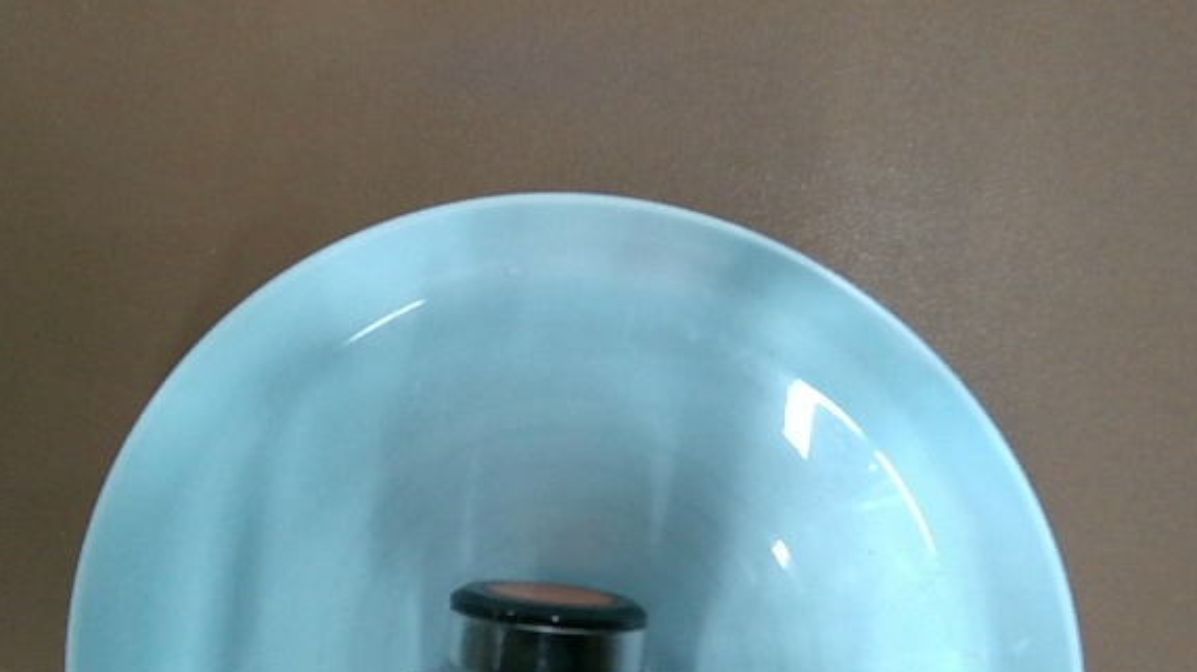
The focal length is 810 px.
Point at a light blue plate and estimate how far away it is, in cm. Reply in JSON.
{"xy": [616, 394], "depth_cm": 15.2}
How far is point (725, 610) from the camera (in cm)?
15.5
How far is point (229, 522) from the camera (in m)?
0.160
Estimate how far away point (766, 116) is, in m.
0.150
